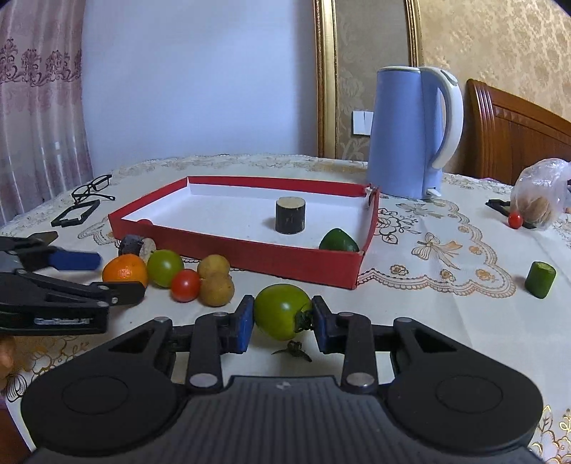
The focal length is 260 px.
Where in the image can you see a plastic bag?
[541, 192]

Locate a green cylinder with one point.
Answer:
[540,280]

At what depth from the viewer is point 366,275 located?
0.761ft

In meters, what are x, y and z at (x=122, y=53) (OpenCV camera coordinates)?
(-0.781, -0.906, 0.900)

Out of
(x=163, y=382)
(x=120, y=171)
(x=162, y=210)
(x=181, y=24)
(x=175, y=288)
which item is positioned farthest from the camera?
(x=181, y=24)

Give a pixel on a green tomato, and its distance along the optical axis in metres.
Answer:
(281, 311), 0.128 metres

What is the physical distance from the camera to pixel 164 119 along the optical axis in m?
1.048

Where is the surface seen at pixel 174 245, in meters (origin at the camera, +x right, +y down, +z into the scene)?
(-0.112, 0.007, 0.267)

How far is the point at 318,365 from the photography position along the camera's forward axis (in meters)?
0.150

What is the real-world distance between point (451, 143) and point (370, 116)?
62.0 cm

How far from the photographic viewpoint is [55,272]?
241 mm

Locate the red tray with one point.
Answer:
(250,252)

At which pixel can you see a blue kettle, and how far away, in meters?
(410, 132), 0.380 meters

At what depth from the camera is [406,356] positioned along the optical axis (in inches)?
2.62

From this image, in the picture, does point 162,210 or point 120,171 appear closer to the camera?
point 162,210

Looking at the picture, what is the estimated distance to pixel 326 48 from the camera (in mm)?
772

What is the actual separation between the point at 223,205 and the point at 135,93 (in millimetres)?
1064

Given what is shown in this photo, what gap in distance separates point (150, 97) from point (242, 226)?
1.077 m

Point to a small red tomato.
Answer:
[514, 219]

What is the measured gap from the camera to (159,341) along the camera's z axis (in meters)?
0.073

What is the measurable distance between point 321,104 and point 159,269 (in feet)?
2.848

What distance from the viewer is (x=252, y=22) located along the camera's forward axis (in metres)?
0.828
